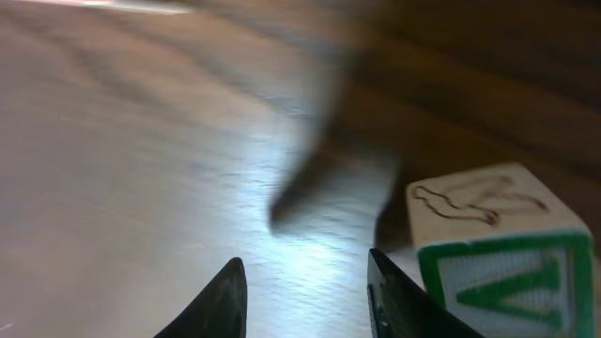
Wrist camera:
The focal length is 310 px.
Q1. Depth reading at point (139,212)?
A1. 121 millimeters

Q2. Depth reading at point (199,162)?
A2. 104 millimeters

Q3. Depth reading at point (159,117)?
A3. 101 millimeters

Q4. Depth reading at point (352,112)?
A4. 84 millimeters

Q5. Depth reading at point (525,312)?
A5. 70 millimeters

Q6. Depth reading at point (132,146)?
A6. 109 millimeters

